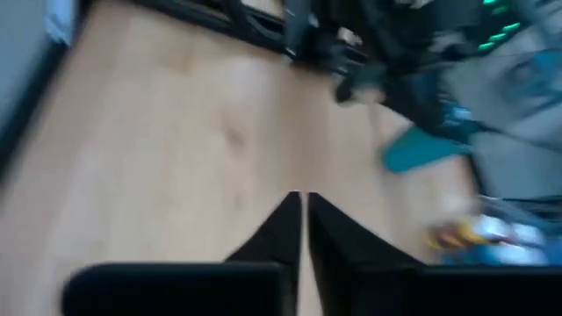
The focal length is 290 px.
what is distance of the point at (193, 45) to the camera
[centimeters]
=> 45 cm.
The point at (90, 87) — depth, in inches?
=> 14 in.
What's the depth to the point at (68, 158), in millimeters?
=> 302 mm.
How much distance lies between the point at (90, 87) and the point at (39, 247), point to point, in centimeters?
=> 19 cm.
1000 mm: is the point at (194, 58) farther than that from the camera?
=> No.
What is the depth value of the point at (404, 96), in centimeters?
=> 32 cm.
